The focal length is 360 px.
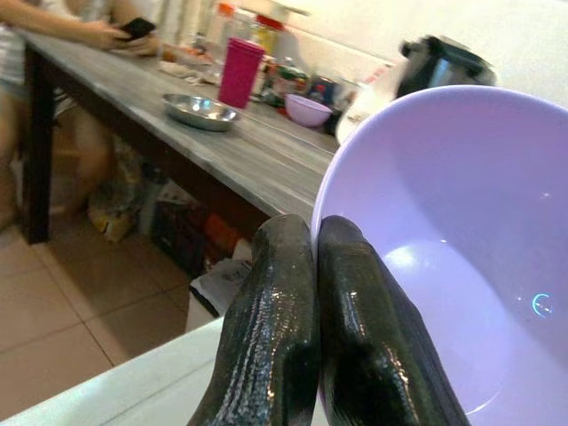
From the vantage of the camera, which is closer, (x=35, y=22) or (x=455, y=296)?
(x=455, y=296)

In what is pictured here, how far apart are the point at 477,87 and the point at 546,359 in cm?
10.0

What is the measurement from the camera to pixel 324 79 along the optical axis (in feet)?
3.669

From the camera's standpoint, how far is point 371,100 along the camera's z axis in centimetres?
88.0

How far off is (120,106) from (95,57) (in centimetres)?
38.1

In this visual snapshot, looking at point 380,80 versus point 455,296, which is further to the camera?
point 380,80

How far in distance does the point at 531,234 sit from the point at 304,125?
921 millimetres

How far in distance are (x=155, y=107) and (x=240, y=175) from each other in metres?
0.290

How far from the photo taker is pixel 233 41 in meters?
0.898

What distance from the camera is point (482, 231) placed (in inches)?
5.57

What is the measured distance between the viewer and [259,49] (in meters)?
0.899

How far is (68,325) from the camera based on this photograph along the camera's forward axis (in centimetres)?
102.1

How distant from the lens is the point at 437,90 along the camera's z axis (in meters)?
0.109

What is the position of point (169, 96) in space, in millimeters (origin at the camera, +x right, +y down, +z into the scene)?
(-233, -221, 716)

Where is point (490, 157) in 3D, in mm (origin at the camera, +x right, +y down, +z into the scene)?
(76, -18, 134)

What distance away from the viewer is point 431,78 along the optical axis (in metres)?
0.769

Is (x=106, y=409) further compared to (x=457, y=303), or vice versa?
(x=106, y=409)

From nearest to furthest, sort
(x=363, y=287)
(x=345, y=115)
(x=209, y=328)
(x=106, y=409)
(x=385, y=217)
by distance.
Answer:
(x=363, y=287) < (x=385, y=217) < (x=106, y=409) < (x=209, y=328) < (x=345, y=115)

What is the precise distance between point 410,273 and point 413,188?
0.105 ft

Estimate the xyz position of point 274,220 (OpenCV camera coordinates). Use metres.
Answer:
(-0.003, 0.003, 0.086)

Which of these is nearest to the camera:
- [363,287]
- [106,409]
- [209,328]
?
[363,287]

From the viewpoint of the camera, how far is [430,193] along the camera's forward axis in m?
0.137

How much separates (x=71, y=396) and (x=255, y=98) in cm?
103.1
